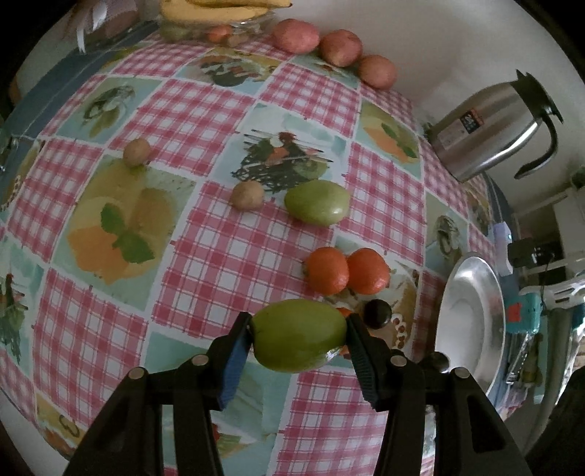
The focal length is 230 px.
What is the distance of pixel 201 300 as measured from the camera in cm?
15.0

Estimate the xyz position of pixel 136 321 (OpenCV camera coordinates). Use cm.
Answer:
(-11.5, 4.6, 12.8)

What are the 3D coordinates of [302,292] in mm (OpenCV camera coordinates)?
(5, 27, 177)

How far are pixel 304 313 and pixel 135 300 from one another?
4.91 inches

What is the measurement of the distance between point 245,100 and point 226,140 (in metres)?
0.07

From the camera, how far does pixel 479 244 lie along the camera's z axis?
0.29 metres

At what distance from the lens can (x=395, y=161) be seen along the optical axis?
25.3 cm

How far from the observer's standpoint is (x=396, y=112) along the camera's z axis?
0.961ft

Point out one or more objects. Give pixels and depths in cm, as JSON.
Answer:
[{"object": "green fruit", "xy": [299, 335], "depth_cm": 9.6}, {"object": "desk", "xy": [227, 264], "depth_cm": 16.2}]

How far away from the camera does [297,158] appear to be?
0.664 feet

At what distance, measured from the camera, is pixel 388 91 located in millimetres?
311

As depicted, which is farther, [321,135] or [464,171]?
[464,171]

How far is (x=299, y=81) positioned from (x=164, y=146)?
0.644 ft

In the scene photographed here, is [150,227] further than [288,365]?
Yes

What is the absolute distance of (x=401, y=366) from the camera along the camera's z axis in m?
0.07

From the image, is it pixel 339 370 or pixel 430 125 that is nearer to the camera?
pixel 339 370

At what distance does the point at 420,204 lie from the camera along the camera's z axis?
0.25 meters

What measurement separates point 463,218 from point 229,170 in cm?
34.8
